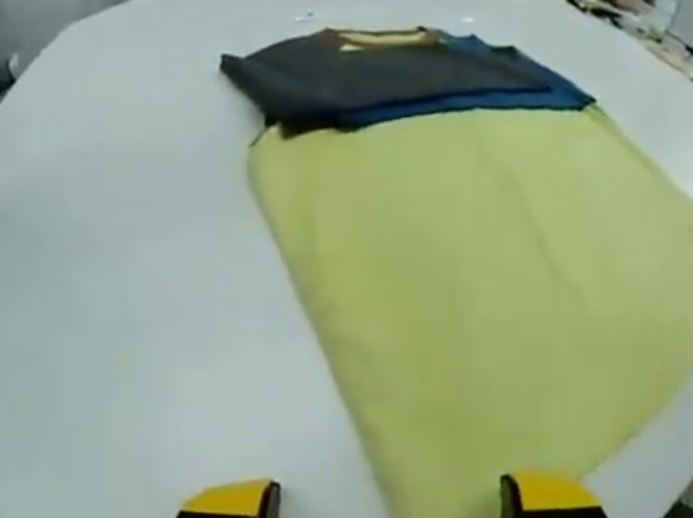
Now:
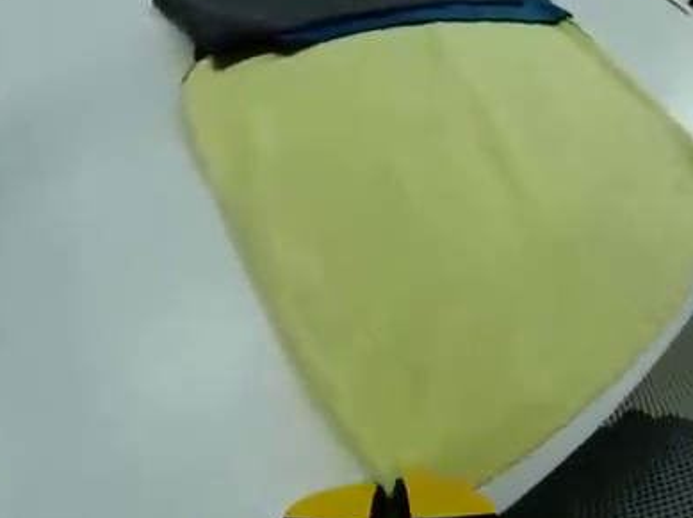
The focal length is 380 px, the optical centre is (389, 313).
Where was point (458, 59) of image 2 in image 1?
[500, 147]
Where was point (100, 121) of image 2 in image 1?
[164, 173]
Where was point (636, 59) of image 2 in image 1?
[655, 139]
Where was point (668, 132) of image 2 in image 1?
[686, 210]
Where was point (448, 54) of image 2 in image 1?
[490, 141]
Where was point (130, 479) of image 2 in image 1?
out of view
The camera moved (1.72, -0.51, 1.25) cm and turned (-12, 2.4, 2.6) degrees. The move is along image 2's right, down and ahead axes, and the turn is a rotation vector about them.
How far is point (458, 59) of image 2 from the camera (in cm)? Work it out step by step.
Match in image 1: (500, 147)
Lens distortion: too large to triangulate
Estimated depth ~ 19.9 cm
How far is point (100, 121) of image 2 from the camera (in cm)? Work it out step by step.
Match in image 1: (164, 173)
Lens distortion: too large to triangulate
Estimated depth ~ 14.4 cm
